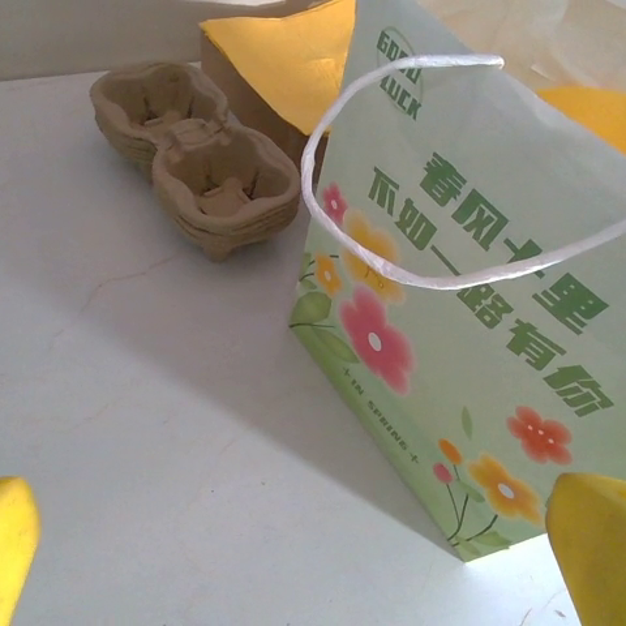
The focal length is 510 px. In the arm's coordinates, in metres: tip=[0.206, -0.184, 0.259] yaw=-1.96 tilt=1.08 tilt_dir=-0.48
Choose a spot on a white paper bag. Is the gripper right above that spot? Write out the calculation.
White paper bag: pixel (477, 365)
Going straight down, the gripper lands at: (222, 624)
Gap right in the image ≈ 0.102 m
Gap up in the image ≈ 0.091 m
Image right, in the arm's axes = (cos(yaw), sin(yaw)) = (cos(-1.96), sin(-1.96)) = (-0.379, -0.925)
Image up, in the arm's axes = (-sin(yaw), cos(yaw)) = (0.925, -0.379)
Move = gap right × image right + gap up × image up = 0.102 × (-0.379, -0.925) + 0.091 × (0.925, -0.379) = (0.046, -0.129) m
New position = tip + move = (0.206, -0.184) + (0.046, -0.129) = (0.252, -0.313) m
Distance to move = √(0.046² + (-0.129)²) = 0.137 m
Lined up (within 0.02 m)? 0.137 ≥ 0.02, so no
